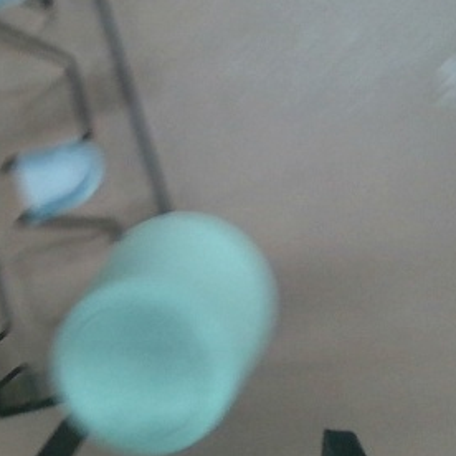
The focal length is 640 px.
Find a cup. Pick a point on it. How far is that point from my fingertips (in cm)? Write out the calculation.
Where the fingertips would meet: at (138, 443), depth ≈ 16.4 cm
Cup: at (164, 334), depth ≈ 20.2 cm
Forward = object depth - fingertip depth = 20.2 - 16.4 = 3.8 cm
Right of the fingertips ≈ 0.6 cm
Down from the fingertips ≈ -2.1 cm
Distance = √(forward² + right² + down²) = √(3.8² + 0.6² + (-2.1)²) = 4.4 cm
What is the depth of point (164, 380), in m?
0.202
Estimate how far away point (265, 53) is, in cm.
33.4
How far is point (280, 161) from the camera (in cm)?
33.8
